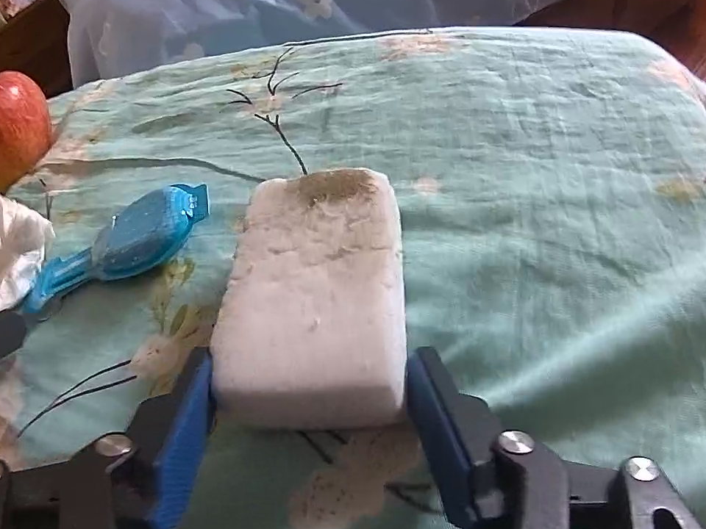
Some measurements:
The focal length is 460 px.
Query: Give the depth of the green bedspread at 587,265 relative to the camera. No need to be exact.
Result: approx. 121 millimetres
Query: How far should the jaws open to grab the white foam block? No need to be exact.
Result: approx. 47 millimetres
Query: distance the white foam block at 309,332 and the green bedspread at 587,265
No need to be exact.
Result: approx. 88 millimetres
